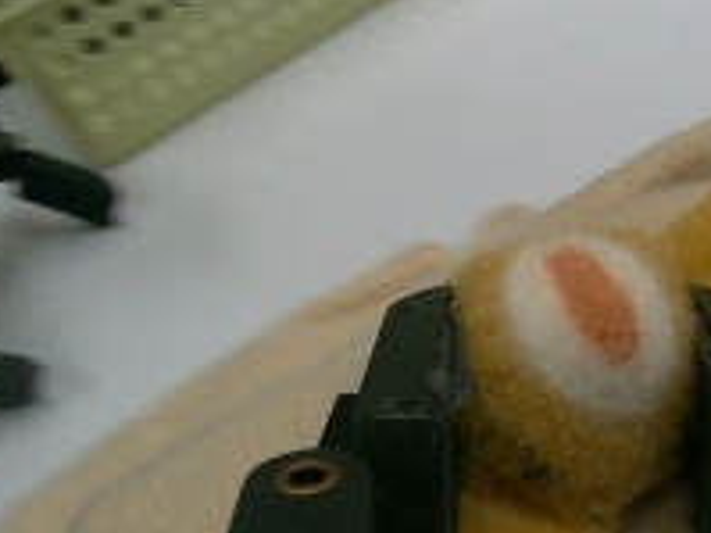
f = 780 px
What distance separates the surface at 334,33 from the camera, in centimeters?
It's about 42.9 cm away.
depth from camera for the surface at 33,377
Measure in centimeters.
I'd say 29.4 cm.
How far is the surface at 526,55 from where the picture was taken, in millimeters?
Depth: 362 mm.
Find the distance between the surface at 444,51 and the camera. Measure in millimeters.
385 mm, roughly.
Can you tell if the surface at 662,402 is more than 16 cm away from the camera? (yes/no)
no
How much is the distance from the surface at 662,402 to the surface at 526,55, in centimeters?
Close to 30.5 cm.
